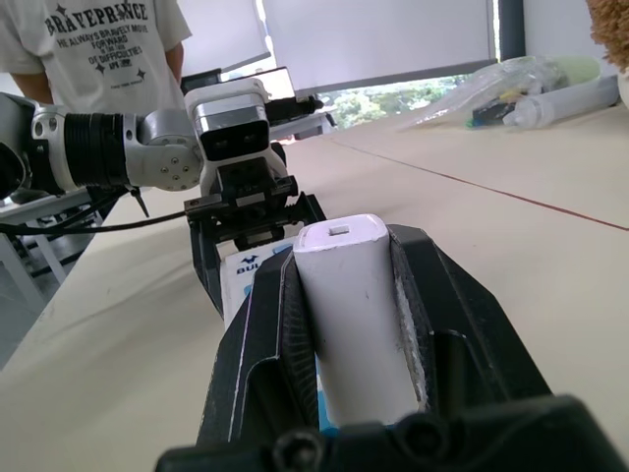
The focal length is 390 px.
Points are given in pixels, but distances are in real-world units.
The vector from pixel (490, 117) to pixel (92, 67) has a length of 0.935 m.
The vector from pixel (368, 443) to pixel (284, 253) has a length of 0.045 m.
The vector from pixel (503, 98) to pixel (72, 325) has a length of 0.602 m.
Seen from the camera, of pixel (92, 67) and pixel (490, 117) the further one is pixel (92, 67).
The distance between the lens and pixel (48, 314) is 0.313 m.
